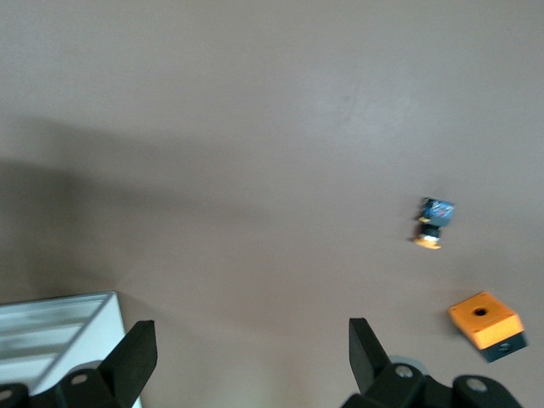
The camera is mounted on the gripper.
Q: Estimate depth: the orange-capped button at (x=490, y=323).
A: 52.1 cm
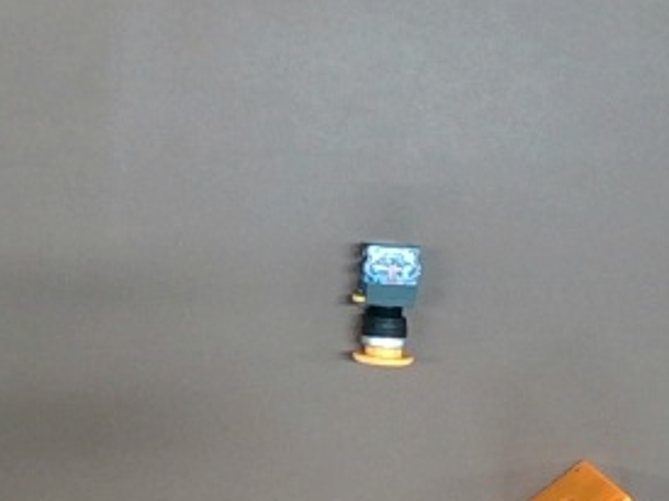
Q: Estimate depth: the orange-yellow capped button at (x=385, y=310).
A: 60.5 cm
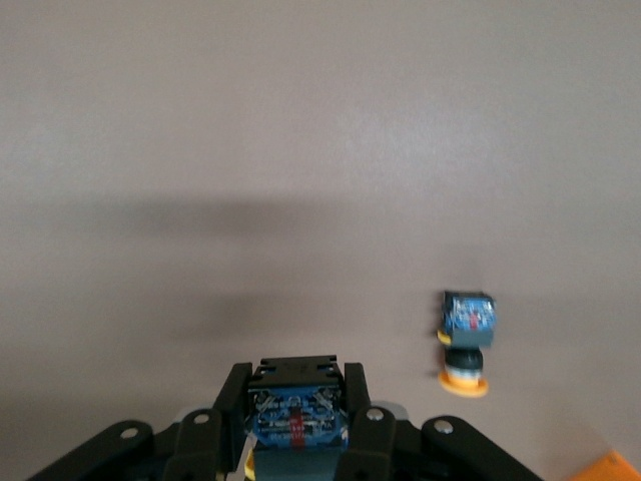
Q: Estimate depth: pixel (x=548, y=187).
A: 30.3 cm
